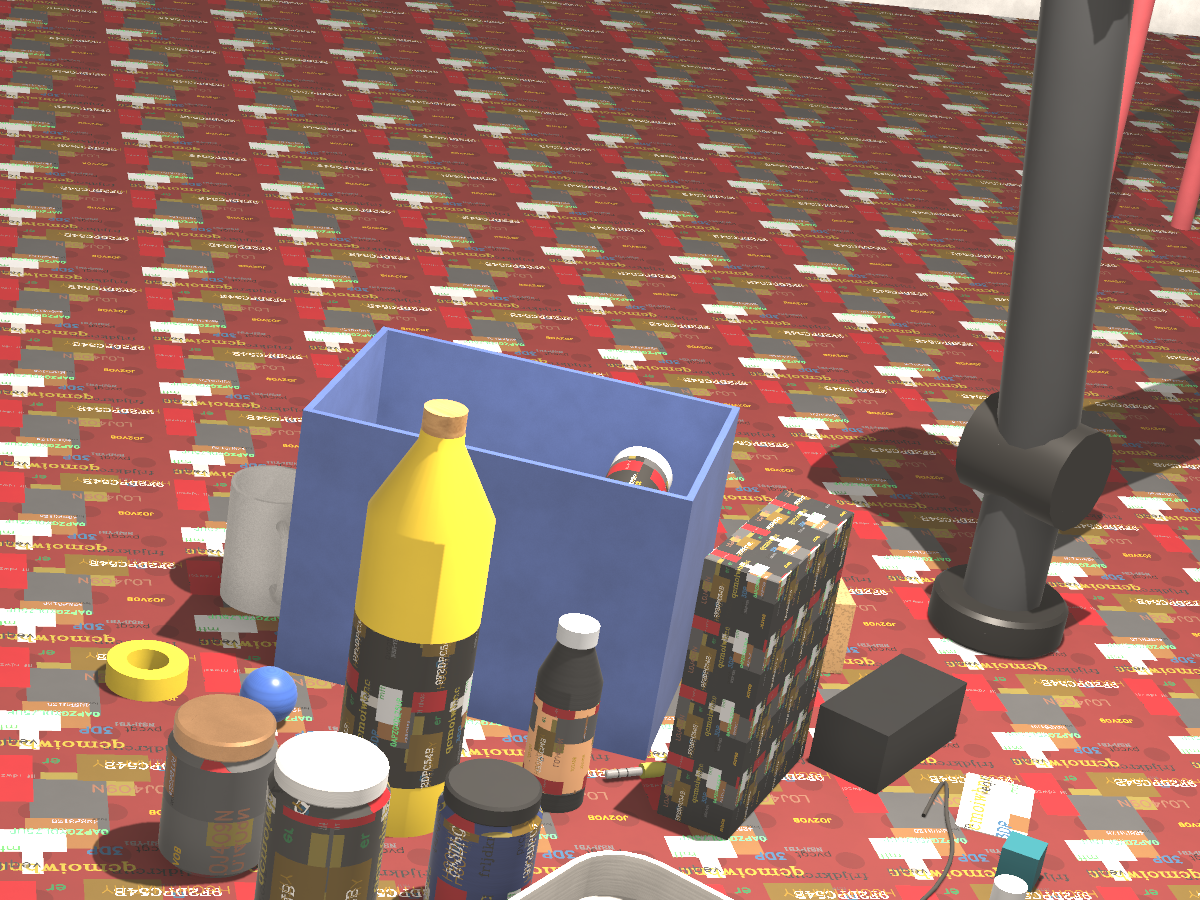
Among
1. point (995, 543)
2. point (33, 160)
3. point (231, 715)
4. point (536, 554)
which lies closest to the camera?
point (231, 715)

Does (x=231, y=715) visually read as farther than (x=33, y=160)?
No

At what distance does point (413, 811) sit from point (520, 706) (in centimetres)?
18.6

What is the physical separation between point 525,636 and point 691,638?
165mm

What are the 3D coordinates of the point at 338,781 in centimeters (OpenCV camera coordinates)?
(-16.0, 20.3, 155.5)

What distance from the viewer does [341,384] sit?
1959mm

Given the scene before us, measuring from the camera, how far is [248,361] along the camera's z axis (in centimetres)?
253.4

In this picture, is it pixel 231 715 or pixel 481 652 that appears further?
pixel 481 652

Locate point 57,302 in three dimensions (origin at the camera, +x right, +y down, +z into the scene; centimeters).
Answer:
(-55.7, -15.1, 260.1)

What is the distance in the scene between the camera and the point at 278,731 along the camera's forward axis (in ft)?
6.195

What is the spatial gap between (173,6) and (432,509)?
221.9 cm

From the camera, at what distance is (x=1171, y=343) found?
3017 millimetres

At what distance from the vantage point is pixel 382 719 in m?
1.745

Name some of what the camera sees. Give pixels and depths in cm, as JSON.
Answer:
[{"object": "ball", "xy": [271, 690], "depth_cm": 187.2}, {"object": "jar", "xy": [484, 832], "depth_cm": 164.8}]

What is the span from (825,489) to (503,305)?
0.505 m

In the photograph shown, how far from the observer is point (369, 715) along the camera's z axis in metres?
1.749

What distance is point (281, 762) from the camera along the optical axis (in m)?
1.565

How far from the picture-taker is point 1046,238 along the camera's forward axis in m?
2.024
